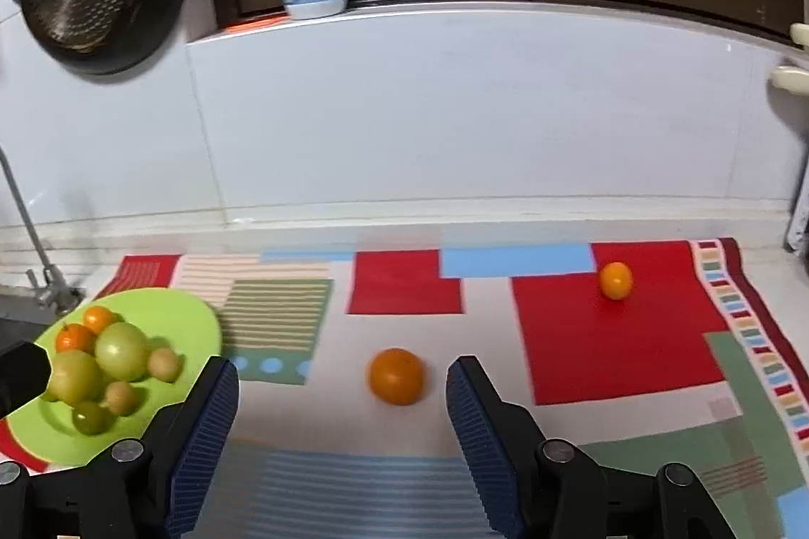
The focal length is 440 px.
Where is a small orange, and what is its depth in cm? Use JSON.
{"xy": [393, 371], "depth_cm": 28.7}
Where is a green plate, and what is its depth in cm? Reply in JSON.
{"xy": [174, 320], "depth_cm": 39.2}
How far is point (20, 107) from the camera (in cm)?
44.5
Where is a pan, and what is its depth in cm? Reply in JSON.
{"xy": [102, 6], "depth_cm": 32.9}
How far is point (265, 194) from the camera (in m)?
0.463
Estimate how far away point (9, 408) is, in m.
0.093
